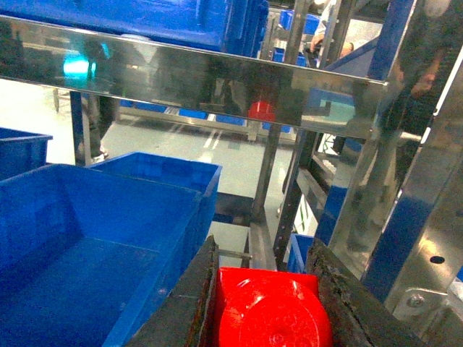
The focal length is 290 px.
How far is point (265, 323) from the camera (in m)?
0.067
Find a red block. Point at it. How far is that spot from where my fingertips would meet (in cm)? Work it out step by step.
Where the fingertips would meet: at (262, 245), depth ≈ 10.1 cm
Red block: at (269, 308), depth ≈ 7.0 cm
Forward = object depth - fingertip depth = 7.0 - 10.1 = -3.1 cm
Right of the fingertips ≈ -0.1 cm
Down from the fingertips ≈ 0.8 cm
Distance = sqrt(forward^2 + right^2 + down^2) = sqrt((-3.1)^2 + (-0.1)^2 + 0.8^2) = 3.2 cm
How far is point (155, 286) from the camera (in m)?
0.333
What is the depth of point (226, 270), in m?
0.085
